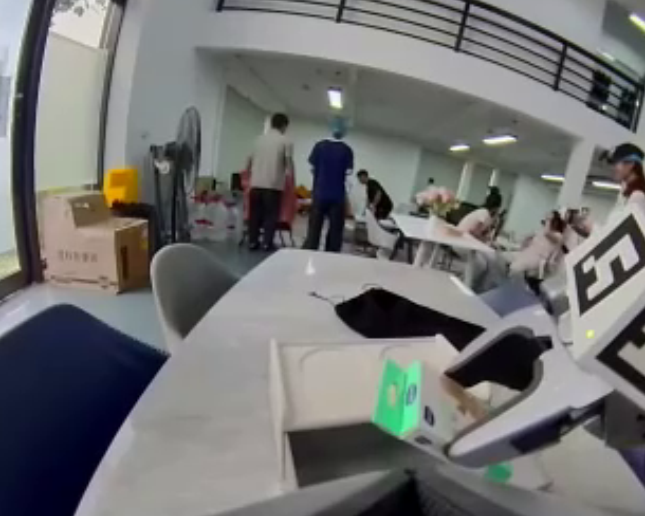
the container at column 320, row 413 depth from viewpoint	11 inches
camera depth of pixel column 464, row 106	159 inches
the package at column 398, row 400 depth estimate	8 inches
